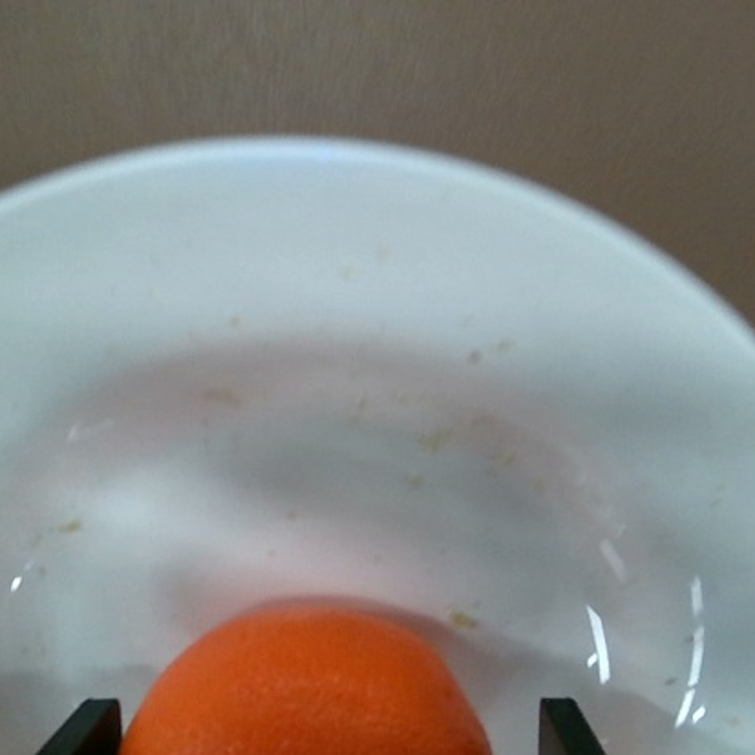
How far away from the fingertips is the small round red-orange fruit? I need it in millimetres. Reply in plain English. Close to 47 millimetres.
